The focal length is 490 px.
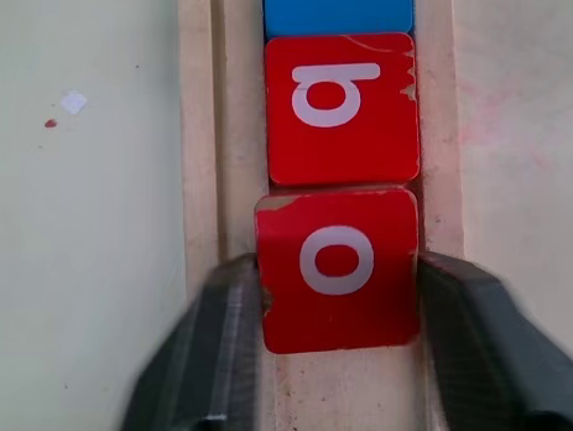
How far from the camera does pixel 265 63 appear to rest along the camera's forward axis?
0.101 metres

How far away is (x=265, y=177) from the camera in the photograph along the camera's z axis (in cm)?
10.2

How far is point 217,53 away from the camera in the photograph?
0.345ft

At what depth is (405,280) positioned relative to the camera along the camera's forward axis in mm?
92

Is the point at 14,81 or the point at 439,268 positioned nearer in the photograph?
the point at 439,268

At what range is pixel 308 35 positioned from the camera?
0.101 metres

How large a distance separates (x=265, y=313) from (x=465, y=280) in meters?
0.037

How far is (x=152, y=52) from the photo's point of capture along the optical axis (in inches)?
4.26

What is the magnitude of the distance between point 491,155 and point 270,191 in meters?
0.050

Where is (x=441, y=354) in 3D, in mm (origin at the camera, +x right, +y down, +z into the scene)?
(26, 24, 82)

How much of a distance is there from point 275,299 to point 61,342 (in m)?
0.050

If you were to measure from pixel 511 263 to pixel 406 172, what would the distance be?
3.2cm

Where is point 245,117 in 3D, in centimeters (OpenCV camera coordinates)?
(-0.9, -2.1, 10.3)

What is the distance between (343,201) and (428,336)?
3.0 centimetres

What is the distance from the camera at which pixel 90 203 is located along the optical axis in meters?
0.106

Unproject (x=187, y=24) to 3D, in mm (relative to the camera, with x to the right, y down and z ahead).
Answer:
(-21, -41, 106)

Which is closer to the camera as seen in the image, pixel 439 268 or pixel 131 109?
pixel 439 268

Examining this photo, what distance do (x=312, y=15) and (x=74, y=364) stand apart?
89 millimetres

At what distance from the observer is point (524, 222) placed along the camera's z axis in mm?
107

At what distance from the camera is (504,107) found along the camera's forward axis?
4.29 inches
